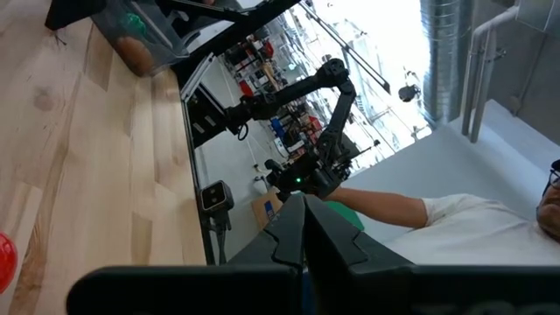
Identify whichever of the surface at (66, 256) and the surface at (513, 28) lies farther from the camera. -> surface at (513, 28)
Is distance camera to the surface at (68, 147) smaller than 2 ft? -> yep
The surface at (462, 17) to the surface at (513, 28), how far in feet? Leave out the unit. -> 1.4
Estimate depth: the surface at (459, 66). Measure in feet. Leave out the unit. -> 9.9
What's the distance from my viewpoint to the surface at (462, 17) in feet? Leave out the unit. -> 8.8
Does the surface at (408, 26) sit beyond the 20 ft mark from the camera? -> nope
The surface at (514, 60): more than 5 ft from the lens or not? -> yep
